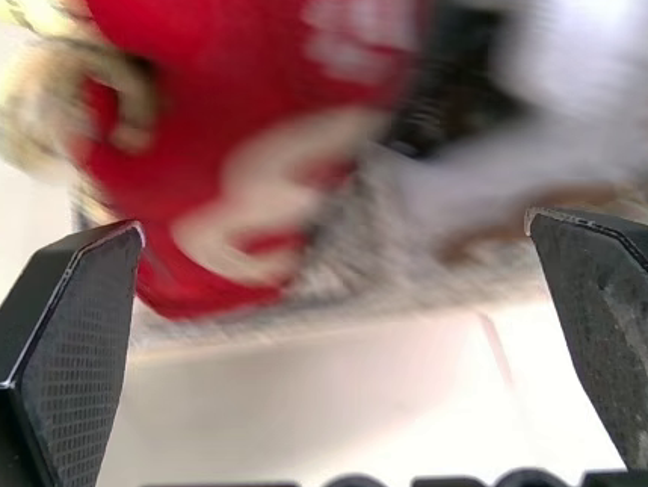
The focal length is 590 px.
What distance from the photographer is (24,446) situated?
0.209ft

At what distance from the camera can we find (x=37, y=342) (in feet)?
0.212

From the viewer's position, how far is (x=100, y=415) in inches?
3.17

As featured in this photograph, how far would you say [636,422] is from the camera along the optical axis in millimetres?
78

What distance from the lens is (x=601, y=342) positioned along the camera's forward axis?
8.5cm

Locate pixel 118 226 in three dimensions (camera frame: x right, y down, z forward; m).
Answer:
(-0.034, -0.003, 0.098)

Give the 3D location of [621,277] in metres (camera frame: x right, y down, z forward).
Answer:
(0.039, 0.004, 0.079)

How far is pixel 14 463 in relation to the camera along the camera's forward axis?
64mm

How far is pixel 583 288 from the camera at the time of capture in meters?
0.089

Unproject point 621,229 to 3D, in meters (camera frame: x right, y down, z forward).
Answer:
(0.042, -0.002, 0.084)

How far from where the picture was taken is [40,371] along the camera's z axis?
0.213ft

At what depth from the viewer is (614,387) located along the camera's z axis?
0.083 metres
